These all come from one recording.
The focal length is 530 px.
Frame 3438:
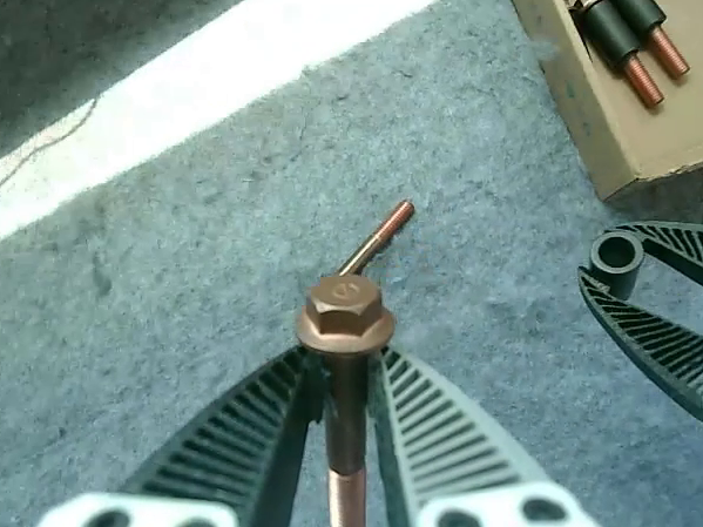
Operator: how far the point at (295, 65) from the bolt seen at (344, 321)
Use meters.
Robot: Around 0.273 meters.
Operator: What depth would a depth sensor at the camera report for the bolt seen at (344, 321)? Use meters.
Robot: Around 0.113 meters.
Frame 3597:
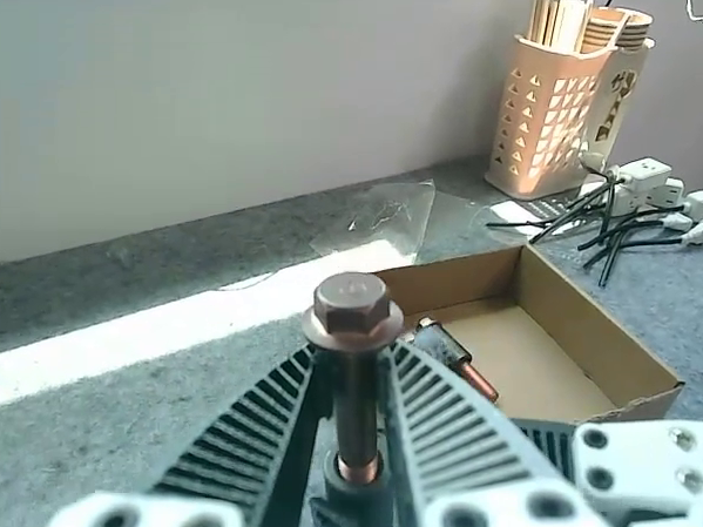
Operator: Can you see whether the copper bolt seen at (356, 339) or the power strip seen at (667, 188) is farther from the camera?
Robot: The power strip.
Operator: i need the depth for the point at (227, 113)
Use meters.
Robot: Around 0.482 meters.
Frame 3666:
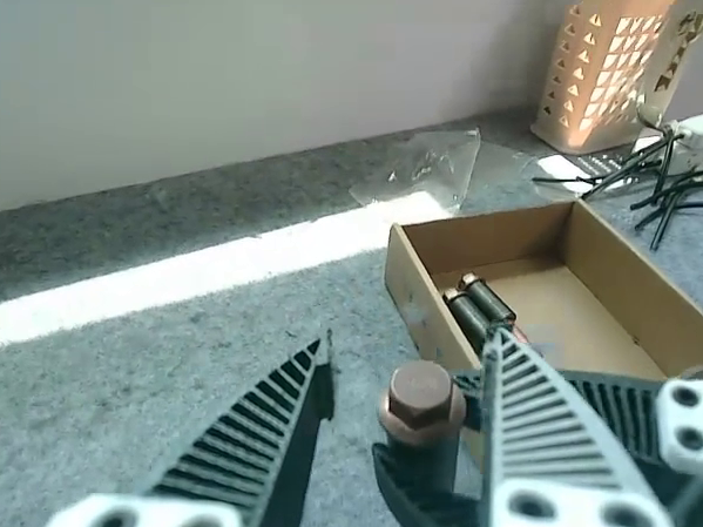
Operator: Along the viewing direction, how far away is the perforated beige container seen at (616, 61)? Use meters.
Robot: Around 0.535 meters.
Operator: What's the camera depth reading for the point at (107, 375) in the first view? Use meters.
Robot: Around 0.336 meters.
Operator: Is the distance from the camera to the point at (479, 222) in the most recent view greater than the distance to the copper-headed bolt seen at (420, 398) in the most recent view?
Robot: Yes.
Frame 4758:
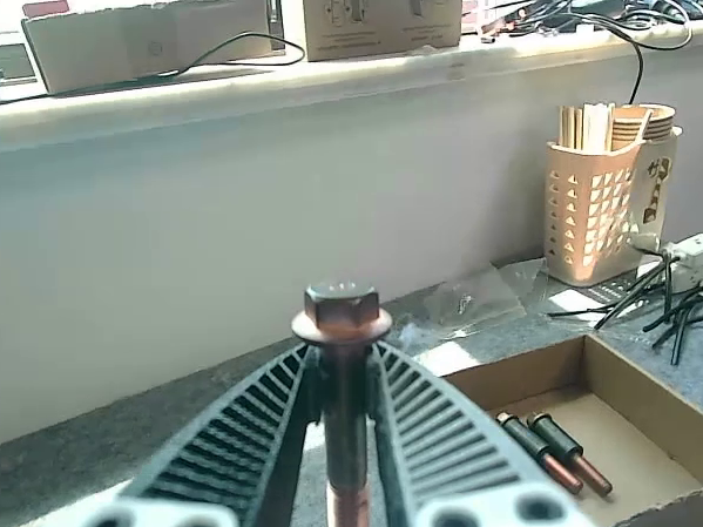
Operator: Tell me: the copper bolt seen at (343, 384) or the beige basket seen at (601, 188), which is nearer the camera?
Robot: The copper bolt.
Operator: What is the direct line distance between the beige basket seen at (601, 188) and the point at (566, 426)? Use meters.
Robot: Around 0.306 meters.
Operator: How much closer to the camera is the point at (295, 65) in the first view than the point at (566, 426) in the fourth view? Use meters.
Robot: 0.072 meters.
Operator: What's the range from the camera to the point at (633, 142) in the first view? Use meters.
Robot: Around 0.302 meters.
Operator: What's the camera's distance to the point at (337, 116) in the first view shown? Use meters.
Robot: Around 0.335 meters.
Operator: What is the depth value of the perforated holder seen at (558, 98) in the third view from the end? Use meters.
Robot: Around 0.558 meters.
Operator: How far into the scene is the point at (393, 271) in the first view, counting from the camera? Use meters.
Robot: Around 0.316 meters.
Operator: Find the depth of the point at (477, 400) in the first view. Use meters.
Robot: Around 0.298 meters.
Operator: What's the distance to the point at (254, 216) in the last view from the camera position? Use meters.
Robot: Around 0.526 meters.
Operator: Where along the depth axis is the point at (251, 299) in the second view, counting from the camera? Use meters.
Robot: Around 0.420 meters.
